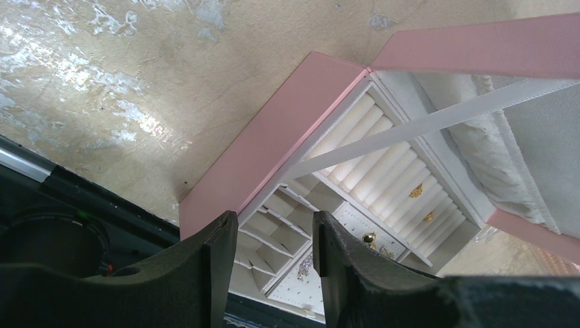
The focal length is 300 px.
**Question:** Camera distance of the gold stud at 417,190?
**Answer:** ~25.0 cm

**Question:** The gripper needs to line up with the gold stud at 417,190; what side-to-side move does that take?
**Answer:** right 11.3 cm

